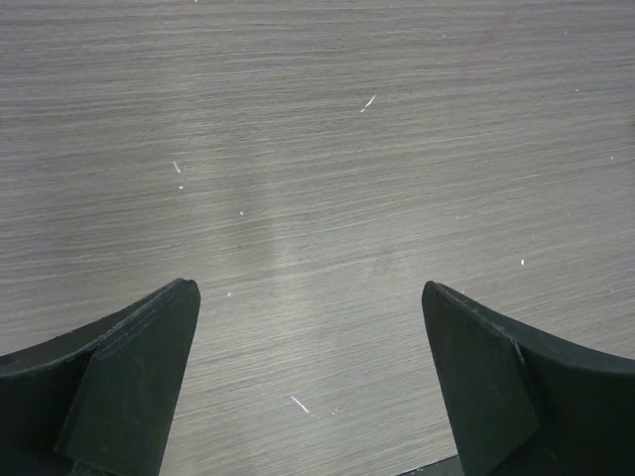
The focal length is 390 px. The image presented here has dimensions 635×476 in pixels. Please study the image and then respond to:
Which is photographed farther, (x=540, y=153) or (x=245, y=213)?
(x=540, y=153)

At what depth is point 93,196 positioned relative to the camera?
0.315 metres

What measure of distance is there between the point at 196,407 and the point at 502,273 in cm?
33.4

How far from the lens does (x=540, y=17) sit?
0.420 meters

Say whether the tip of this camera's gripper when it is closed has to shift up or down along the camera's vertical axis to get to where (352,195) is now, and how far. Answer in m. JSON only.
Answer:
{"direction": "up", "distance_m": 0.060}

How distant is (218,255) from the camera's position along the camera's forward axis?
1.121 ft

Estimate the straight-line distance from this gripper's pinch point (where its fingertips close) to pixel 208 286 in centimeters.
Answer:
21.3

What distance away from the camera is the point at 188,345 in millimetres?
139

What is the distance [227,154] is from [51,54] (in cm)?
15.4

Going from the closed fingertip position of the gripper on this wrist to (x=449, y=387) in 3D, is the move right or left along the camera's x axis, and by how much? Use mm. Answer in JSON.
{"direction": "right", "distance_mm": 44}

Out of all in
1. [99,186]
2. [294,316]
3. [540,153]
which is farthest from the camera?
[540,153]

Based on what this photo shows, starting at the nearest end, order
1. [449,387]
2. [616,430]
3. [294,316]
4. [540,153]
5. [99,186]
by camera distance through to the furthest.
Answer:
[616,430], [449,387], [99,186], [294,316], [540,153]

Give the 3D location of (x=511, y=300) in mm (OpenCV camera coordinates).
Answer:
(210, 66, 421)

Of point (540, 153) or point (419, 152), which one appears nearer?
point (419, 152)

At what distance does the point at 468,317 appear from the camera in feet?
0.345

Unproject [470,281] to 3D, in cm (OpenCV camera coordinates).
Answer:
(16.0, 4.3, 40.7)

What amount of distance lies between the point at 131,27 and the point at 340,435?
41.0 centimetres

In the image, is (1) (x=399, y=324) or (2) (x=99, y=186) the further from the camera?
(1) (x=399, y=324)

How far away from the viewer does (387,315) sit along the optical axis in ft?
1.259

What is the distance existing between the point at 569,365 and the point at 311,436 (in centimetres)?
34.8

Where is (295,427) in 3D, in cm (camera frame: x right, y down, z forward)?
(-2.2, 17.7, 36.4)

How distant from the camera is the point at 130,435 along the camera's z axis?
0.095 meters

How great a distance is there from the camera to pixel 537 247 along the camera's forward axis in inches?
16.85

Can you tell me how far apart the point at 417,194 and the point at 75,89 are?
31.3 centimetres

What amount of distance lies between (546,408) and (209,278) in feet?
0.992

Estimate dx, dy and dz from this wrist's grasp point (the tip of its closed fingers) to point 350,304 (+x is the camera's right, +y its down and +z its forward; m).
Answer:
(0.034, 0.044, 0.225)

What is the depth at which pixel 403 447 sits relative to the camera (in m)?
0.393
